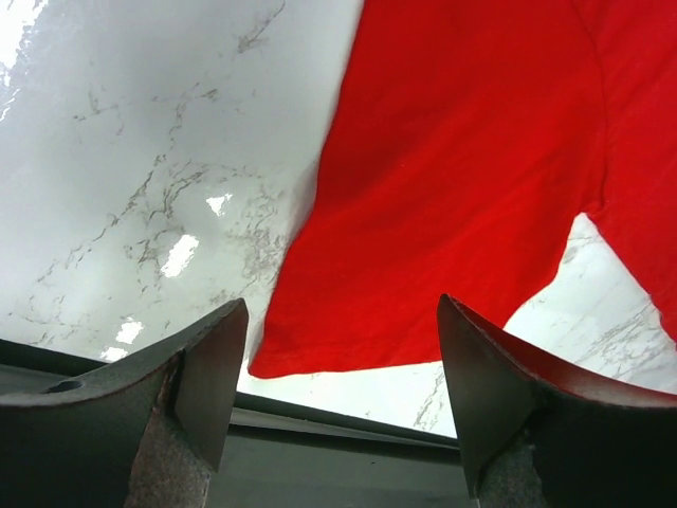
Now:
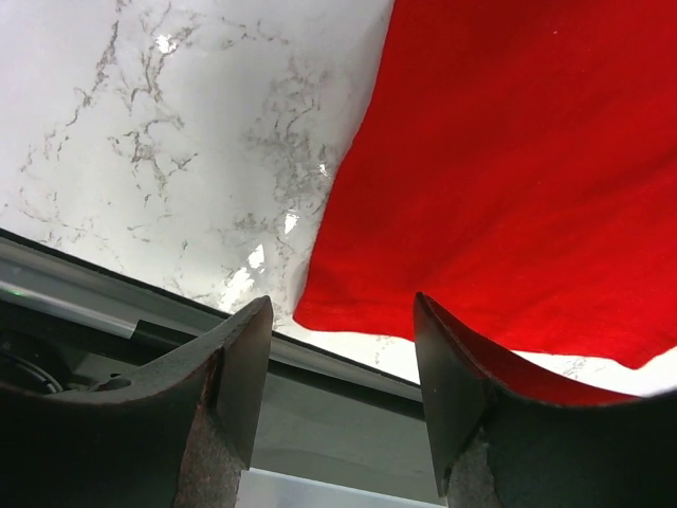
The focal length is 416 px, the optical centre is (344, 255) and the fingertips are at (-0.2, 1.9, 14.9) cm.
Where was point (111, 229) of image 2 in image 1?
[105, 320]
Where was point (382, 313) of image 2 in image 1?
[317, 353]
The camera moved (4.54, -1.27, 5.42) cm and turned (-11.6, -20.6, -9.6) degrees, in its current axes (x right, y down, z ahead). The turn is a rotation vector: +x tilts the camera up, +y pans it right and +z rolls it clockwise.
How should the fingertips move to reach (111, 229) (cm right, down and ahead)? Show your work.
Same point in image 1: (105, 320)
Lens distortion: small
With the camera's turn undone = (105, 320) rotated by (11.6, 20.6, 9.6) degrees = (276, 208)
Shift in x = 276 - 111 = 165 px
Pixels from centre = 276 - 344 = -68 px
Depth = (focal length * move right - pixels from centre * move ahead) / shift = (416 * 4.54 - (-68) * 5.42) / 165 = (1888.64 - (-368.56)) / 165 = 2257.2 / 165 = 13.7 cm
Right of the camera = (x - centre x) * depth / focal length = (111 - 344) * 13.7 / 416 = -7.7 cm
Down from the camera = (y - centre y) * depth / focal length = (229 - 255) * 13.7 / 416 = -0.9 cm
Offset = (right, down, depth) - fingertips = (-7.7, -0.9, 13.7) - (-0.2, 1.9, 14.9) = (-7.5, -2.8, -1.2) cm
Would the fingertips close on that exact spot? no
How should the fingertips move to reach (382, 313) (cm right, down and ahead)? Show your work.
Same point in image 1: (317, 353)
Lens distortion: small
With the camera's turn undone = (317, 353) rotated by (11.6, 20.6, 9.6) degrees = (459, 275)
Shift in x = 459 - 382 = 77 px
Pixels from centre = 459 - 344 = 115 px
Depth = (focal length * move right - pixels from centre * move ahead) / shift = (416 * 4.54 - 115 * 5.42) / 77 = (1888.64 - 623.3) / 77 = 1265.34 / 77 = 16.4 cm
Right of the camera = (x - centre x) * depth / focal length = (382 - 344) * 16.4 / 416 = 1.5 cm
Down from the camera = (y - centre y) * depth / focal length = (313 - 255) * 16.4 / 416 = 2.3 cm
Offset = (right, down, depth) - fingertips = (1.5, 2.3, 16.4) - (-0.2, 1.9, 14.9) = (1.7, 0.4, 1.5) cm
Would the fingertips close on that exact spot? maybe
